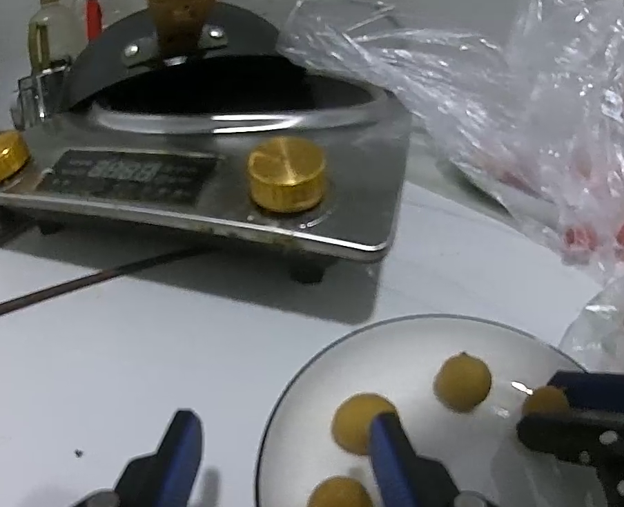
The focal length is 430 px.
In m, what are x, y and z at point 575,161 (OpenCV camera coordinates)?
(0.236, -0.091, 0.323)

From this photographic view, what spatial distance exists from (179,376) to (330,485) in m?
0.105

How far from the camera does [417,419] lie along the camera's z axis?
179mm

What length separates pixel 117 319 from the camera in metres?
0.231

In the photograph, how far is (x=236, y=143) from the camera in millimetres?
262

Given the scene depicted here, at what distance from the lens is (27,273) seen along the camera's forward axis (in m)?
0.264

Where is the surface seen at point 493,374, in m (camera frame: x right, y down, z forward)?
(0.093, 0.058, 0.194)

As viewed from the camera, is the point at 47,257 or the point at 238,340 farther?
the point at 47,257

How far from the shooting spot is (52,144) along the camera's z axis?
27.4 centimetres

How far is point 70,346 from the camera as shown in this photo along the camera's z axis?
0.687ft

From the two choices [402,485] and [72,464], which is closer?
[402,485]

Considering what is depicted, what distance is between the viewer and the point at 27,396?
0.577 feet

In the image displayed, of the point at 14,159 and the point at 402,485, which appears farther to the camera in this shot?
the point at 14,159

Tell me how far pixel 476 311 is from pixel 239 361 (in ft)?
0.516

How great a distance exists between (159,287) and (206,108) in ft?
0.431

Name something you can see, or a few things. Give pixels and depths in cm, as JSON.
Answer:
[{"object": "steel cooker", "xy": [216, 175], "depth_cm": 23.4}, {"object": "chopstick", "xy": [61, 290], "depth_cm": 24.7}]

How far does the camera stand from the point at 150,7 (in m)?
0.152

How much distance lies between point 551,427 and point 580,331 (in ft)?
0.354
